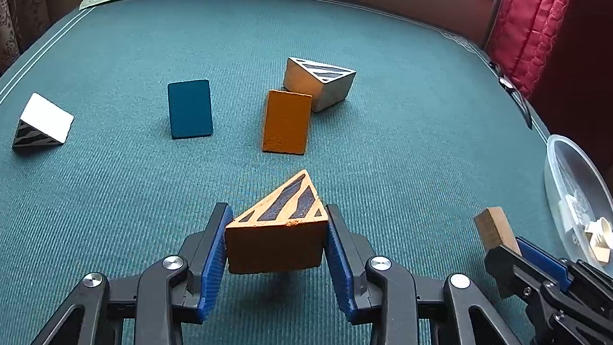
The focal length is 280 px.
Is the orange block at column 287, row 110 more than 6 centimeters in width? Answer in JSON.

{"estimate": false}

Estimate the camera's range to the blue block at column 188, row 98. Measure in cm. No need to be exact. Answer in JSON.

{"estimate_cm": 18}

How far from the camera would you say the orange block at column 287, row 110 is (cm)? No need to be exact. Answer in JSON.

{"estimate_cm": 18}

